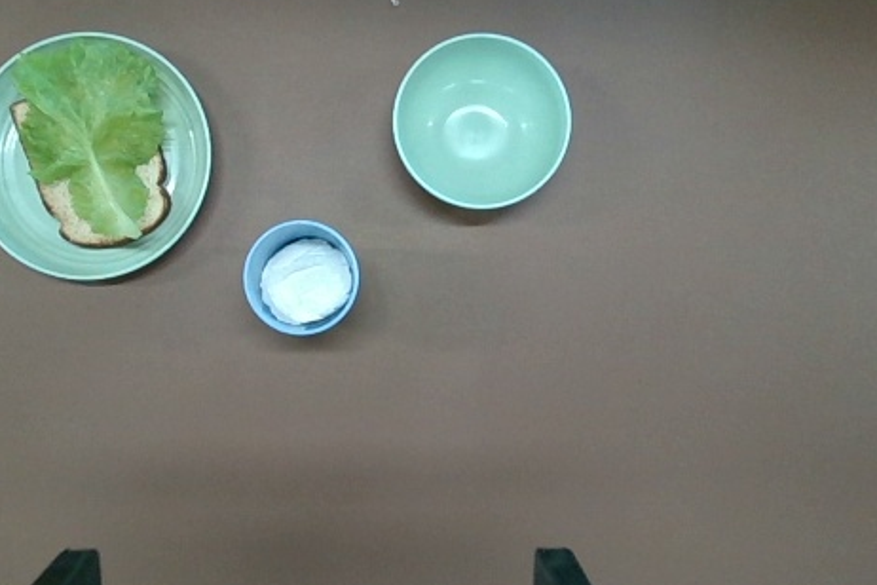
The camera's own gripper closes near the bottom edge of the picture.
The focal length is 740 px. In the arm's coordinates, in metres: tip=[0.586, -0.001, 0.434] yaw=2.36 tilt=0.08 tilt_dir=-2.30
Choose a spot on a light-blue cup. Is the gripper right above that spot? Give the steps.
Light-blue cup: at (295, 230)
Going straight down, the gripper lands at: (358, 361)
Offset right in the image ≈ -0.043 m
Offset up in the image ≈ 0.103 m
Image right, in the arm's axes = (cos(yaw), sin(yaw)) = (cos(2.36), sin(2.36)) = (-0.710, 0.704)
Image up, in the arm's axes = (-sin(yaw), cos(yaw)) = (-0.704, -0.710)
Move = offset right * image right + offset up * image up = -0.043 * (-0.710, 0.704) + 0.103 * (-0.704, -0.710) = (-0.042, -0.103) m
Goal = tip + move = (0.586, -0.001) + (-0.042, -0.103) = (0.544, -0.104) m
Length of the move = sqrt((-0.042)^2 + (-0.103)^2) = 0.111 m
Lined up (within 0.02 m)? 0.111 >= 0.02, so no
